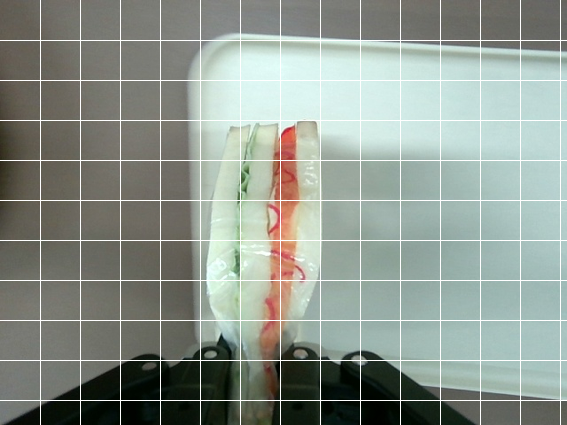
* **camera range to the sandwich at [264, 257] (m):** 0.124
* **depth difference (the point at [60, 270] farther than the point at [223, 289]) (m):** 0.179
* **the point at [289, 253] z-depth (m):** 0.124
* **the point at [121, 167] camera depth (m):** 0.265
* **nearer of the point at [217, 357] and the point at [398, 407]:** point at [398, 407]
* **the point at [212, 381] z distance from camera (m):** 0.102
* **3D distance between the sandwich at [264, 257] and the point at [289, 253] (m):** 0.009
